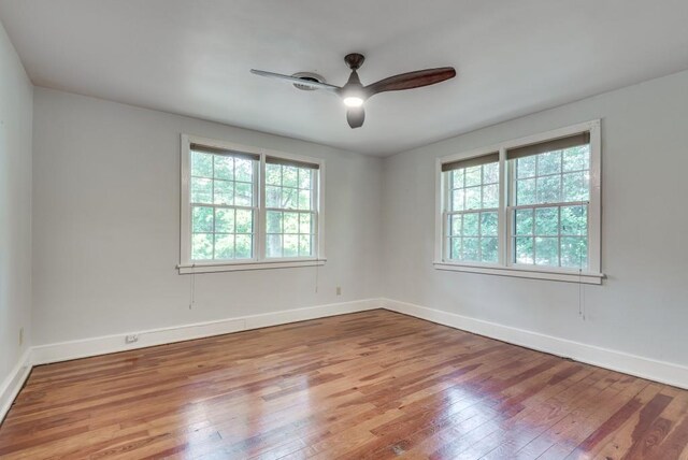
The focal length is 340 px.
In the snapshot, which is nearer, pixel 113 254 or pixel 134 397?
pixel 134 397

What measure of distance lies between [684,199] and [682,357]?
1.27m

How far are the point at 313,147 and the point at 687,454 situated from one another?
4.52m

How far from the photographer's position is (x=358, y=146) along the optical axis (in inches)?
201

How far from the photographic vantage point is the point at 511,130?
3.94 m

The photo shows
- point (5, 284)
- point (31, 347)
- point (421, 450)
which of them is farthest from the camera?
point (31, 347)

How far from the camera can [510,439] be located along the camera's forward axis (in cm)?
203

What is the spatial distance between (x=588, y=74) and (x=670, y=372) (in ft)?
8.28

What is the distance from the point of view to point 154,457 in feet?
5.98

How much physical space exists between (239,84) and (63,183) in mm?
1929

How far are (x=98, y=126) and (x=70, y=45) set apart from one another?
3.63ft

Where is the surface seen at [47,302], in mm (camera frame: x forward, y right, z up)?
(3174, -2732, -669)

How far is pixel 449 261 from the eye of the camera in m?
4.64

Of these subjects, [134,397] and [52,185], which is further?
[52,185]

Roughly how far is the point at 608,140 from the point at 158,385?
4.44 m

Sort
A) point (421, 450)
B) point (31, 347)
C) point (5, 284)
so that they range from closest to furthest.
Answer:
point (421, 450) → point (5, 284) → point (31, 347)

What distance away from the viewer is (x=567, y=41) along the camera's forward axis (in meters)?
2.36

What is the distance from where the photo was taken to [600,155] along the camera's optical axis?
322 centimetres

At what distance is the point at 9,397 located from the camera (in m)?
2.34

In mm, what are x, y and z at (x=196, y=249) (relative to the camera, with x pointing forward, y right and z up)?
(3992, -1715, -231)

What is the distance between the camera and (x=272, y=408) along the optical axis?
235 centimetres

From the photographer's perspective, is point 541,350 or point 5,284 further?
point 541,350

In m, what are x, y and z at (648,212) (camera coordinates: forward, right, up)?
(2.94, 2.61, 0.15)
